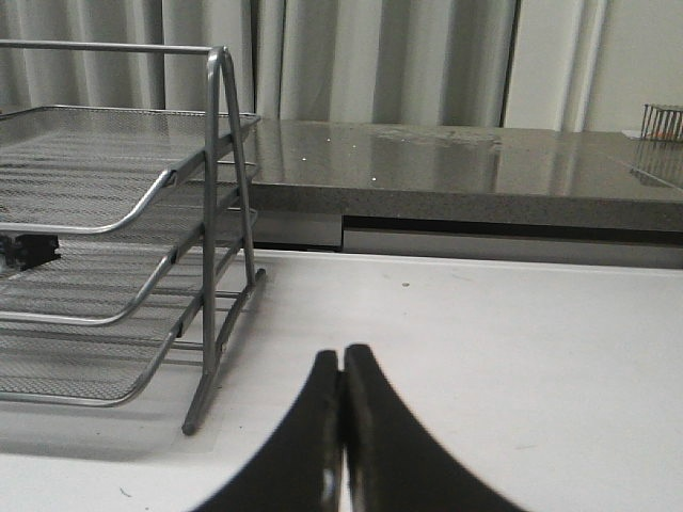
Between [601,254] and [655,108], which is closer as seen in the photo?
[601,254]

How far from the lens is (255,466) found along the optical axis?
0.232ft

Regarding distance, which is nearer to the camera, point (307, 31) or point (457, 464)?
point (457, 464)

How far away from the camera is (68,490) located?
33.5 centimetres

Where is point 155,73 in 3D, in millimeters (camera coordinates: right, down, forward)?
(-423, -395, 1225)

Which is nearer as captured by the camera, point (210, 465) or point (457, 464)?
point (457, 464)

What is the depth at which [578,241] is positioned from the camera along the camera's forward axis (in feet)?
2.27

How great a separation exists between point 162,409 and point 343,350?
0.547ft

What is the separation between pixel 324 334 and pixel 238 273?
0.533ft

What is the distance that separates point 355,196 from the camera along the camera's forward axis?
678mm

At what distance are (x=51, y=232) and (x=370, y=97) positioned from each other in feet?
3.19

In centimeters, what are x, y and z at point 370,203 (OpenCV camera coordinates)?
(4.2, -5.2, 68.0)

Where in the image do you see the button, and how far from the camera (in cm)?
(30,248), 39.9 cm

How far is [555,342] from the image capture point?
521mm

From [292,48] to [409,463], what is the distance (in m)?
1.21

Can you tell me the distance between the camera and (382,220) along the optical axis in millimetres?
706

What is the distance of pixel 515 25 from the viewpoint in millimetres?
1129

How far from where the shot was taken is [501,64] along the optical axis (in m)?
1.15
